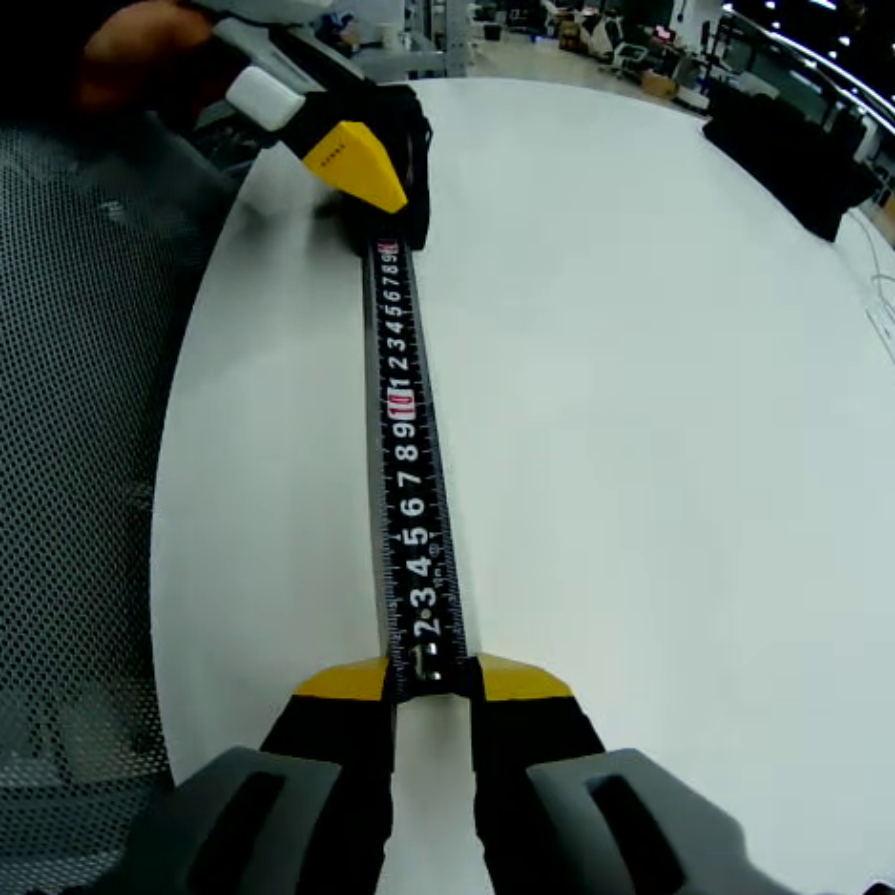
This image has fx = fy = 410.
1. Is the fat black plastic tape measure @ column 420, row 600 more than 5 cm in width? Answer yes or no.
no
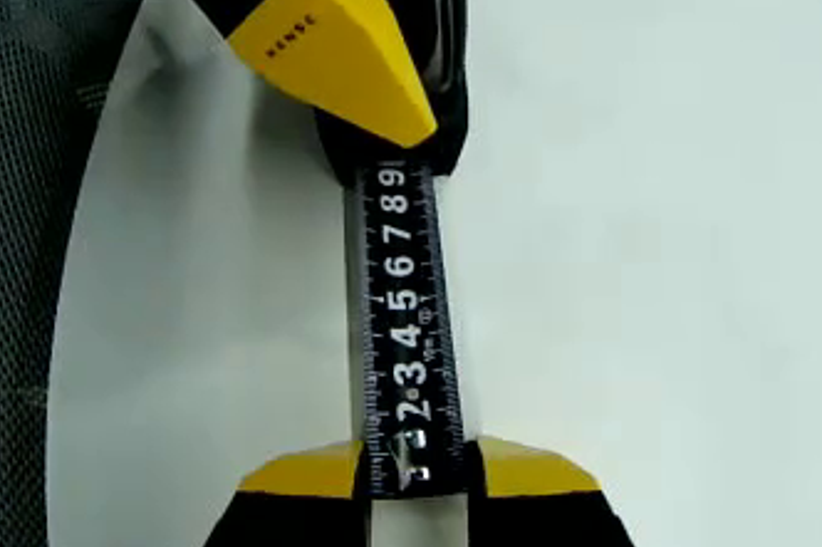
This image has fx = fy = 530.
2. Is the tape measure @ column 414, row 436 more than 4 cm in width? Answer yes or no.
no
